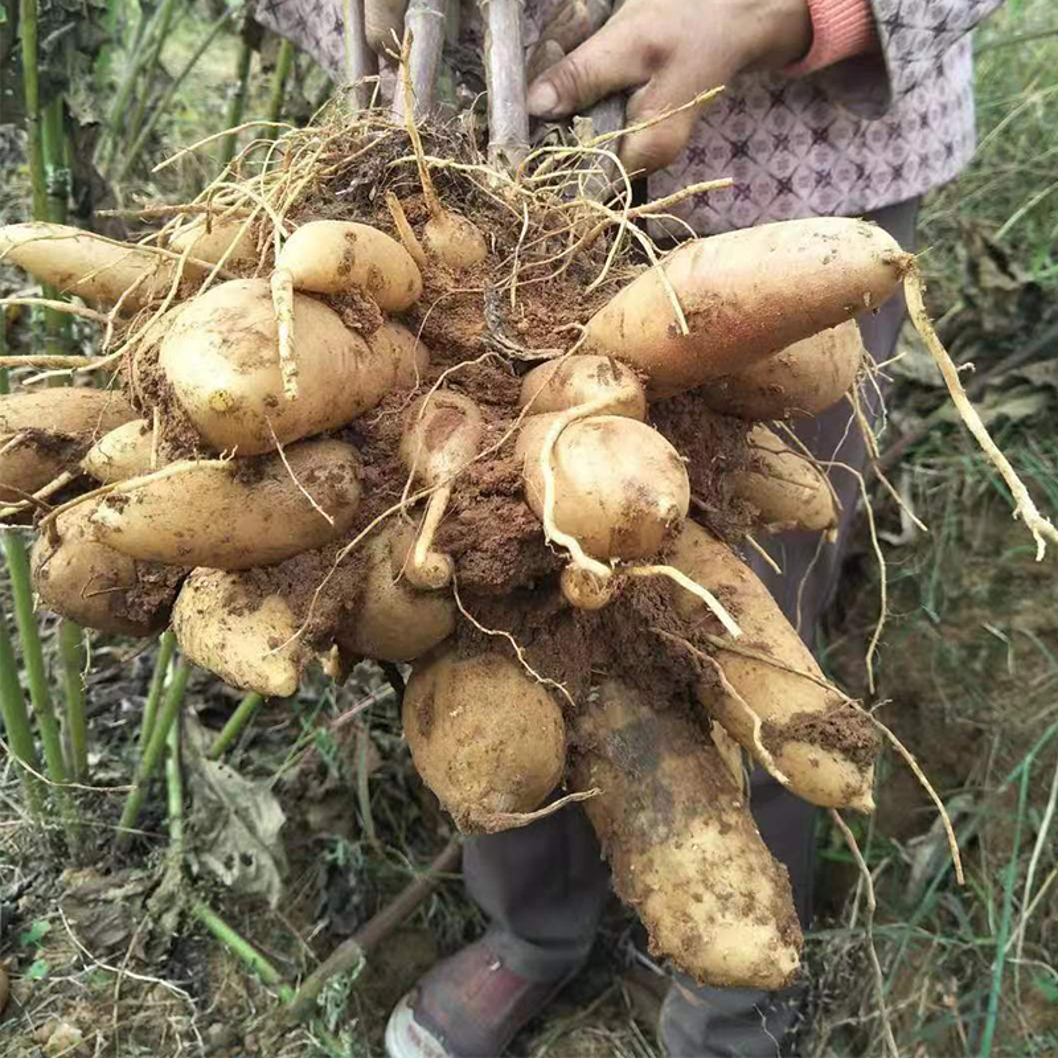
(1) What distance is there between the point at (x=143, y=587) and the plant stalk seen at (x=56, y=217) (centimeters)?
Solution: 37.7
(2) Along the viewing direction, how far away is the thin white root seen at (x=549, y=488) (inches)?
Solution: 27.8
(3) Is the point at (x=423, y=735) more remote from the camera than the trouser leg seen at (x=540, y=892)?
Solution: Nope.
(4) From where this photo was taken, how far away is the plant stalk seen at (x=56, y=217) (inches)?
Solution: 41.8
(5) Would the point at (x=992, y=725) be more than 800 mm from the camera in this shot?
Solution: Yep.
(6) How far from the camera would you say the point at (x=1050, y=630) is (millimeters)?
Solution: 1259
